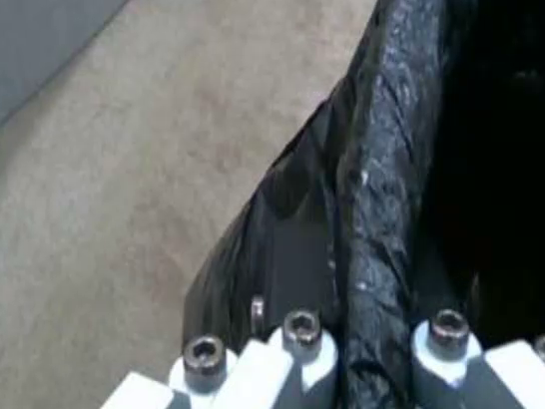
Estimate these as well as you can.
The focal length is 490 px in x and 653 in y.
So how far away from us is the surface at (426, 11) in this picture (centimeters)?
Its depth is about 11 cm.
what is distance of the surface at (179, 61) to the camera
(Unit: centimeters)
Roughly 71 cm from the viewpoint.
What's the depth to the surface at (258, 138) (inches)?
Around 26 in.
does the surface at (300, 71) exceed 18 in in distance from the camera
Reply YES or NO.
YES.
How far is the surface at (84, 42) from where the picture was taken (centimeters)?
That's 70 cm.
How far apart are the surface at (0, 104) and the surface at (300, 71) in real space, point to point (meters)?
It's about 0.39 m.
